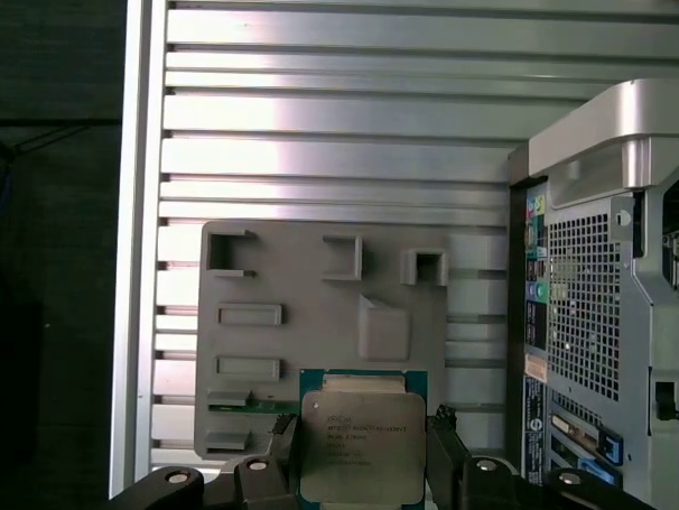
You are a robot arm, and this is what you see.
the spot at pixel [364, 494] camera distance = 0.151 metres.
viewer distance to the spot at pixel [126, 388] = 0.391 metres.
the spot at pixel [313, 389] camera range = 0.164 metres.
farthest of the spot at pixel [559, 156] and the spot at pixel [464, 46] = The spot at pixel [464, 46].
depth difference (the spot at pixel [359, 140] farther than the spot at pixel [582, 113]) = 0.132 metres.
